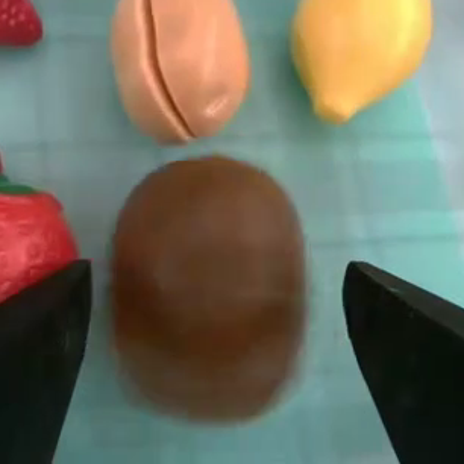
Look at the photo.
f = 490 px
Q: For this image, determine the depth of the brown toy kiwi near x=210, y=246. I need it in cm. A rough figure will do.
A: 11
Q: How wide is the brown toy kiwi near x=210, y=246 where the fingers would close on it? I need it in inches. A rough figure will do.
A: 2
